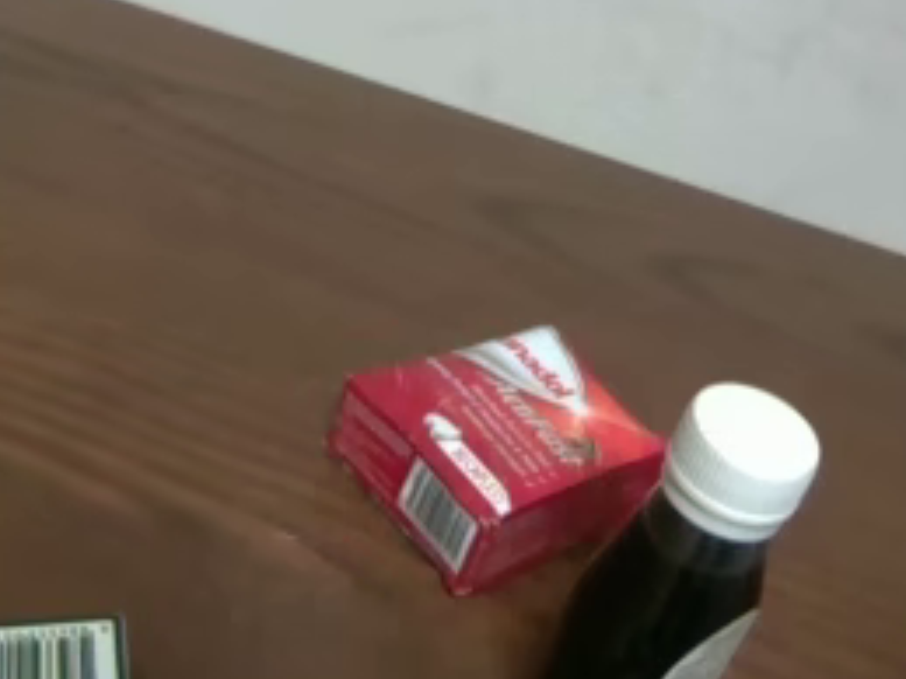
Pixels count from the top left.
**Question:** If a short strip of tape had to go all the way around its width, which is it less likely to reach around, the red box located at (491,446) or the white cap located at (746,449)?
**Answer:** The red box

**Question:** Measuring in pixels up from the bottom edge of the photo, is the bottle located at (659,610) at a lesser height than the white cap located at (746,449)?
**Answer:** Yes

